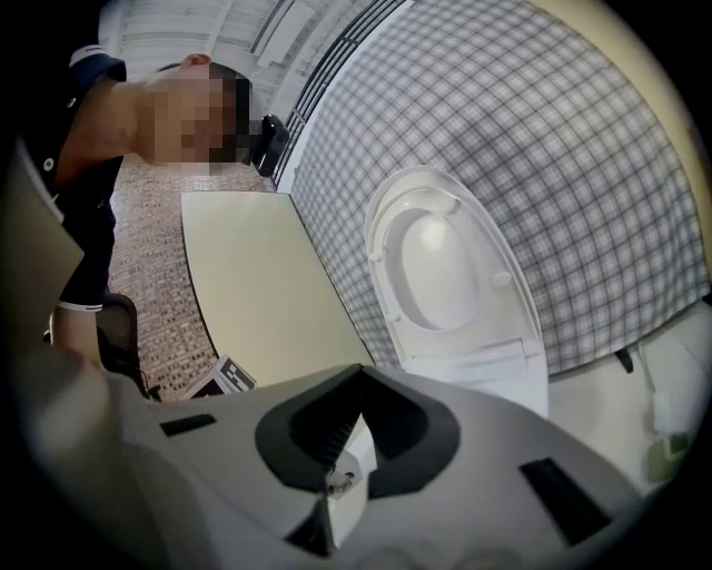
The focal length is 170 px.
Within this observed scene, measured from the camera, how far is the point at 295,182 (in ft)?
3.910

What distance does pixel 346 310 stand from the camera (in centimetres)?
125.5

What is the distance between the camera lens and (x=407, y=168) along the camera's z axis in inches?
15.75

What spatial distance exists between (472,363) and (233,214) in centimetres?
141.8

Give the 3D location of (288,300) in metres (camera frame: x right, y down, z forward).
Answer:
(-0.436, 0.095, 1.001)

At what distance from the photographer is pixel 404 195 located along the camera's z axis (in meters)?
0.394

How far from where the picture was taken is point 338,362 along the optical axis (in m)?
1.055

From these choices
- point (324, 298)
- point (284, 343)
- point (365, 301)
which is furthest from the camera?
point (324, 298)

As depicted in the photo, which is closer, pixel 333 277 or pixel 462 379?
pixel 462 379

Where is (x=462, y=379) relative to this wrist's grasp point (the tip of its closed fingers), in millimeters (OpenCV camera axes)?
(238, 158, 207)

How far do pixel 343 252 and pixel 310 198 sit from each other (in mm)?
484

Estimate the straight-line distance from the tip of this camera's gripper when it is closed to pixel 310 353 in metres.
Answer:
0.972

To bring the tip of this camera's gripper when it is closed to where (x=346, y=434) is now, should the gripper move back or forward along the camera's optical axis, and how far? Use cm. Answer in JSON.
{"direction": "back", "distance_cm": 1.9}

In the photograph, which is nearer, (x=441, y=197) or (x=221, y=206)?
(x=441, y=197)

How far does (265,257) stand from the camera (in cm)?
99.5

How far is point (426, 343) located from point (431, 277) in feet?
0.585

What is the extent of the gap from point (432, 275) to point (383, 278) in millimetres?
139

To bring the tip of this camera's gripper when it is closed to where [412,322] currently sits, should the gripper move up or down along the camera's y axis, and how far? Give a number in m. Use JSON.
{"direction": "down", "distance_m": 0.047}

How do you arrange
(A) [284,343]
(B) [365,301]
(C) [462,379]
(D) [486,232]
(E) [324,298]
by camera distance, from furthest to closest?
(E) [324,298] > (B) [365,301] > (A) [284,343] > (C) [462,379] > (D) [486,232]

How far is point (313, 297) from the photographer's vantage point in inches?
44.11

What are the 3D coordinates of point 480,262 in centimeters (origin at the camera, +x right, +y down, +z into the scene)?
(24.6, -4.6, 29.8)

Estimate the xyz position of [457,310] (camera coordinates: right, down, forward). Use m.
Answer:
(0.253, 0.065, 0.393)

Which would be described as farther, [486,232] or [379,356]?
[379,356]

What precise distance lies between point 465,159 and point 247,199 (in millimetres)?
1339

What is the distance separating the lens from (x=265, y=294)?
0.917 m

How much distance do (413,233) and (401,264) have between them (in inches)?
3.87

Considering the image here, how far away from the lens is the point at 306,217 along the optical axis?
4.064ft
